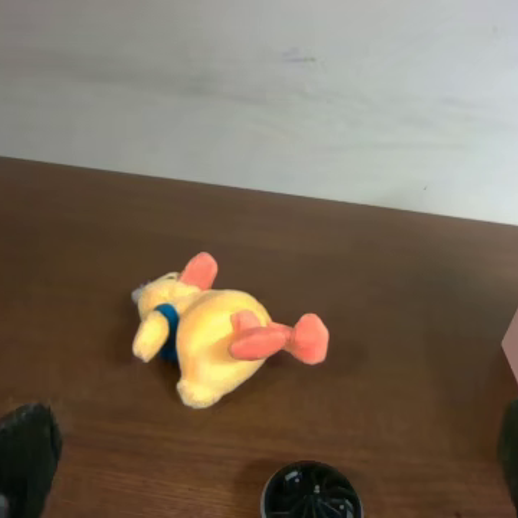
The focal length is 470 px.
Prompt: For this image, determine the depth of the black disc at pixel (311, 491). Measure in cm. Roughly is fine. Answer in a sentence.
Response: The black disc at pixel (311, 491) is at a depth of 24 cm.

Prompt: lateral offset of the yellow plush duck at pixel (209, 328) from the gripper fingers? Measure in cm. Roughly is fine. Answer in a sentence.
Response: In the left-right direction, the yellow plush duck at pixel (209, 328) is displaced from the claw by 5 cm to the left.

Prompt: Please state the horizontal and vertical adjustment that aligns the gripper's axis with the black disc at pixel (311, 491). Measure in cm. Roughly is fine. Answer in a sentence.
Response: To center the black disc at pixel (311, 491) on the tool axis, the gripper moves 2 cm to the right and 14 cm down.

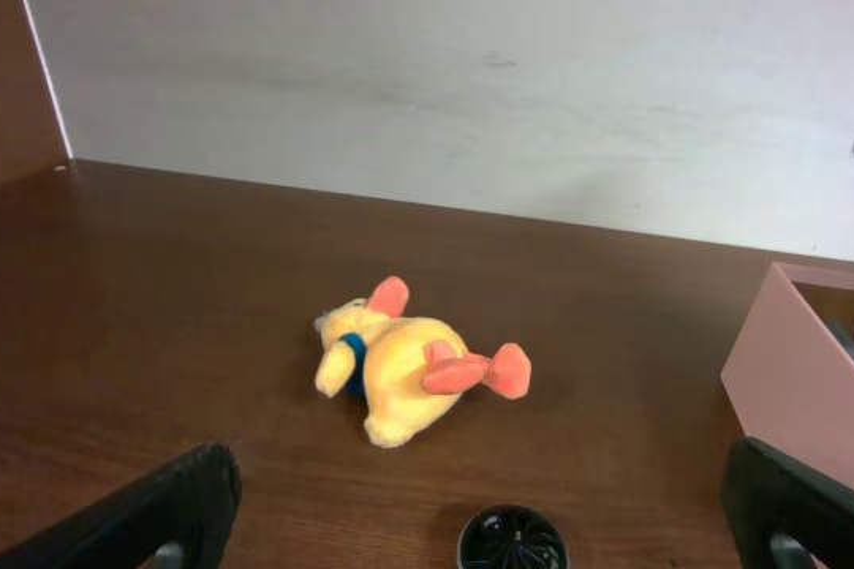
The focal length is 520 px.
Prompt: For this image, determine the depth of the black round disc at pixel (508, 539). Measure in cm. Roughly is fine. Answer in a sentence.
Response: The black round disc at pixel (508, 539) is at a depth of 24 cm.

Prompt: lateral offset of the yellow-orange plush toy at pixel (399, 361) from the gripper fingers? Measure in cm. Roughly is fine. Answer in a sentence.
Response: In the left-right direction, the yellow-orange plush toy at pixel (399, 361) is displaced from the claw by 5 cm to the left.

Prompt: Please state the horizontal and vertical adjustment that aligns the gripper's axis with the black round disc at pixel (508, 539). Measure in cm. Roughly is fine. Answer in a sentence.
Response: To center the black round disc at pixel (508, 539) on the tool axis, the gripper moves 1 cm to the right and 14 cm down.

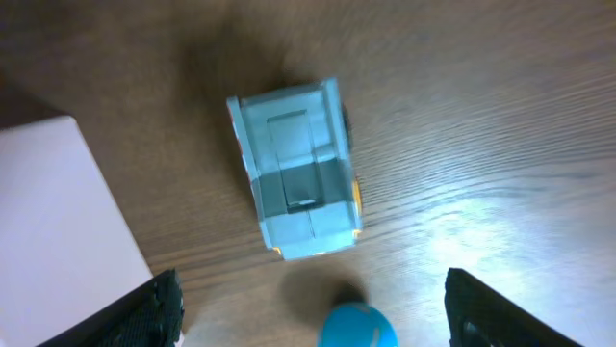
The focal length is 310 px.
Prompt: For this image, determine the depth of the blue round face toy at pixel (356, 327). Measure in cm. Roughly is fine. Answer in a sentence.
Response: The blue round face toy at pixel (356, 327) is at a depth of 21 cm.

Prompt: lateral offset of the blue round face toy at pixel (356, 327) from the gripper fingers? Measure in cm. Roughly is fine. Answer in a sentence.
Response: In the left-right direction, the blue round face toy at pixel (356, 327) is displaced from the claw by 3 cm to the right.

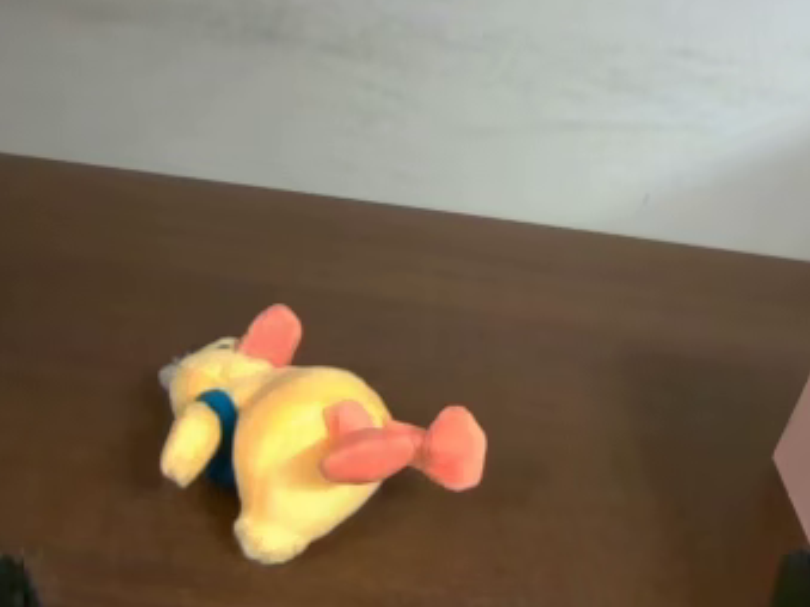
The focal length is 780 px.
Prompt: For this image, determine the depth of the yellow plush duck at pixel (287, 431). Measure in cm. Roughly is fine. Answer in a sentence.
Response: The yellow plush duck at pixel (287, 431) is at a depth of 30 cm.

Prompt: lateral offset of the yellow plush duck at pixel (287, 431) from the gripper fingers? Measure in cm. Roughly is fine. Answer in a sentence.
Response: In the left-right direction, the yellow plush duck at pixel (287, 431) is displaced from the claw by 5 cm to the left.

